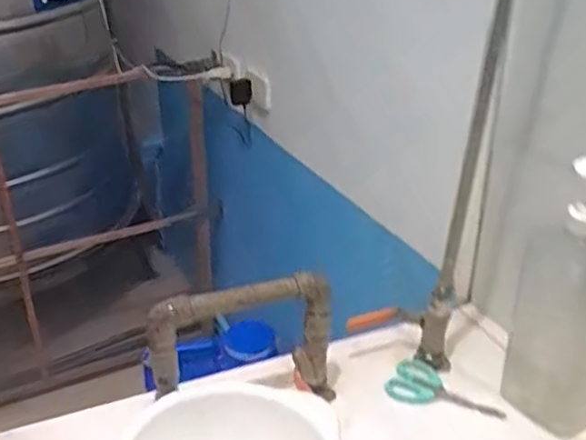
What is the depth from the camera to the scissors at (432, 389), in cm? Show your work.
Edge pixels: (405, 358), (503, 420)
True size across the line of sight ≈ 13.0 cm
Size in pixels = √((503 − 405)² + (420 − 358)²) = 116 px
Focal length ≈ 670 px
Distance = focal length × true size ÷ size in pixels = 670 × 13.0 ÷ 116 = 75.1 cm
